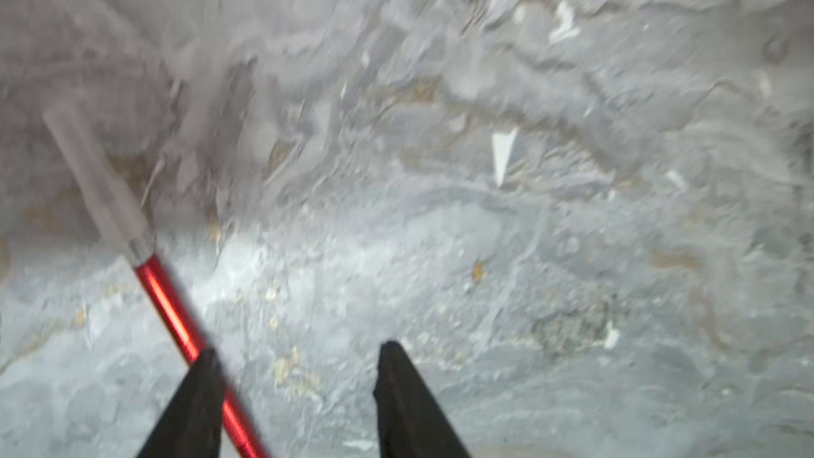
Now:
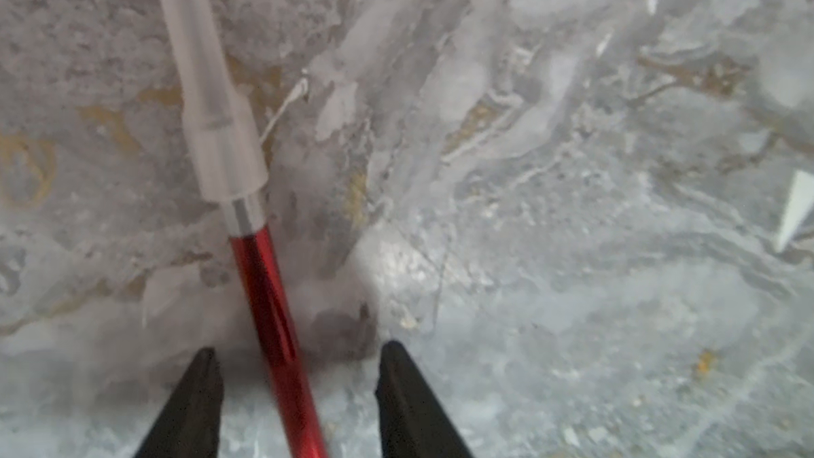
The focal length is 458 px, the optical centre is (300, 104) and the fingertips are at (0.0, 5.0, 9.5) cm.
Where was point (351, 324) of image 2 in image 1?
[233, 306]
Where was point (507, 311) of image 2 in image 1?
[335, 270]
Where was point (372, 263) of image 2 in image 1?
[236, 262]
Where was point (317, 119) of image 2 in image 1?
[176, 180]
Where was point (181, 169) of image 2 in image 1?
[94, 234]
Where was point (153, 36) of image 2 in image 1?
[58, 157]
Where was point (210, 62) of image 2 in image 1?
[93, 164]
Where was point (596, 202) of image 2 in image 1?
[371, 185]
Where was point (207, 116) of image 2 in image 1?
[99, 197]
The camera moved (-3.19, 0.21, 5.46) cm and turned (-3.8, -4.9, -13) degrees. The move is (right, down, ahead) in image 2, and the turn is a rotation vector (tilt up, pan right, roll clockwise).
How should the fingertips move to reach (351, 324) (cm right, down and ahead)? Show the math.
Same point in image 1: (233, 306)
Lens distortion: small
With the camera's turn undone = (233, 306) rotated by (3.8, 4.9, 13) degrees = (235, 254)
Disparity in x = 235 - 351 = -116 px
Pixels from centre = 235 - 300 = -65 px
Depth = (focal length * move right - pixels from centre * move ahead) / disparity = (458 * (-3.19) - (-65) * 5.46) / (-116) = (-1461.02 - (-354.9)) / (-116) = -1106.12 / (-116) = 9.5 cm
Right of the camera ~ 1.1 cm
Down from the camera ~ 4.3 cm
Offset = (right, down, depth) - fingertips = (1.1, 4.3, 9.5) - (0.0, 5.0, 9.5) = (1.1, -0.7, 0.0) cm
Is that point where the fingertips would close? yes
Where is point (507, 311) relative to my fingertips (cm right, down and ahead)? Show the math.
Same point in image 1: (335, 270)
Lens distortion: small
With the camera's turn undone = (335, 270) rotated by (3.8, 4.9, 13) degrees = (339, 246)
Disparity in x = 339 - 507 = -168 px
Pixels from centre = 339 - 300 = 39 px
Depth = (focal length * move right - pixels from centre * move ahead) / disparity = (458 * (-3.19) - 39 * 5.46) / (-168) = (-1461.02 - 212.94) / (-168) = -1673.96 / (-168) = 10.0 cm
Right of the camera ~ 4.5 cm
Down from the camera ~ 4.2 cm
Offset = (right, down, depth) - fingertips = (4.5, 4.2, 10.0) - (0.0, 5.0, 9.5) = (4.5, -0.8, 0.5) cm
Is that point where the fingertips would close? maybe
